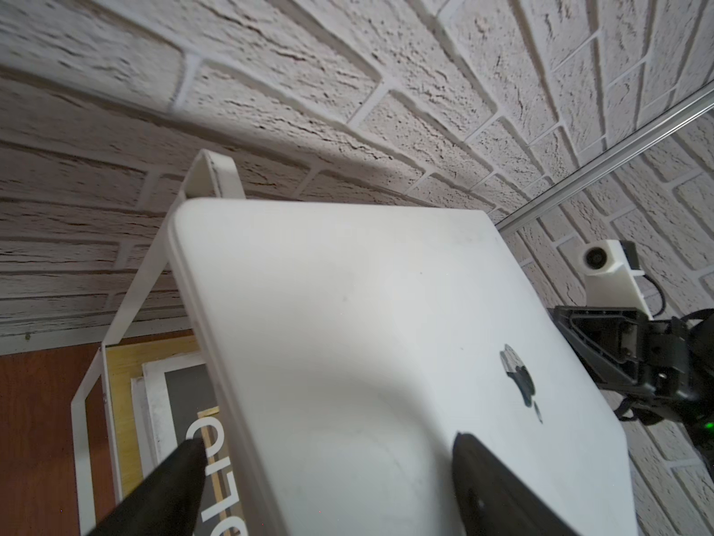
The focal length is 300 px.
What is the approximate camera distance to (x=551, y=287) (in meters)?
0.71

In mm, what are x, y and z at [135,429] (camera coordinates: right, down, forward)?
(-159, 109, 200)

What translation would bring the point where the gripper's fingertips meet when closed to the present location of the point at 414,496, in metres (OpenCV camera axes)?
(0.023, 0.003, -0.016)

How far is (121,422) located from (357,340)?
8.50 inches

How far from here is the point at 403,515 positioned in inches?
2.88

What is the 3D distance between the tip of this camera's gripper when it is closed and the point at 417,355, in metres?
0.04

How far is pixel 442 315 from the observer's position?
0.14m

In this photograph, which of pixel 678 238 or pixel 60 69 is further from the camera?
pixel 678 238

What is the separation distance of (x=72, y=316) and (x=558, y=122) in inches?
25.70

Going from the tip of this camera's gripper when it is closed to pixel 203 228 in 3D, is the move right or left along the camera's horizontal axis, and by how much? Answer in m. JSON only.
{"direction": "left", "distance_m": 0.034}

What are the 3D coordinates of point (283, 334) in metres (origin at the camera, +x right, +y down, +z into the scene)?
(-0.020, 0.017, 0.078)

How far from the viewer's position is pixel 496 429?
0.12 metres

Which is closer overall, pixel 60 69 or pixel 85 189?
pixel 60 69

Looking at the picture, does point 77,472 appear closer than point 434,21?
No

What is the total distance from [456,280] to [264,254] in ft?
0.37

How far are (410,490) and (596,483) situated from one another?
0.488ft

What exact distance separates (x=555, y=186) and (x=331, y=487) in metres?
0.77

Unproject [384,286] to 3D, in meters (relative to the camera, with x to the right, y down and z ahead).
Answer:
(0.010, 0.007, 0.118)

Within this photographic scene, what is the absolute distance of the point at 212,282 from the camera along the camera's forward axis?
0.237ft

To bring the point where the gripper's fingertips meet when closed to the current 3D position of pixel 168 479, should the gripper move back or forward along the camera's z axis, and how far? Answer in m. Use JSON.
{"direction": "back", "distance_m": 0.026}

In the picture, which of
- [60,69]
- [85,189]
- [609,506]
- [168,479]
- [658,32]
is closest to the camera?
[168,479]

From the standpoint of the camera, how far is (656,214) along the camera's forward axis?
23.94 inches

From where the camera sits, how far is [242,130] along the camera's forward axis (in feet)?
0.72

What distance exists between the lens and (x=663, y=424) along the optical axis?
59.5 cm

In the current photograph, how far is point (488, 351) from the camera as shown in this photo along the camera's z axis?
0.15m

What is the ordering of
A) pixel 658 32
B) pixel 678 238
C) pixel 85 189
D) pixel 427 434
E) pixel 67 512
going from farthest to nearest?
pixel 678 238, pixel 658 32, pixel 67 512, pixel 85 189, pixel 427 434

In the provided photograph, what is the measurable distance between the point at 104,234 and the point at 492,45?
361 millimetres
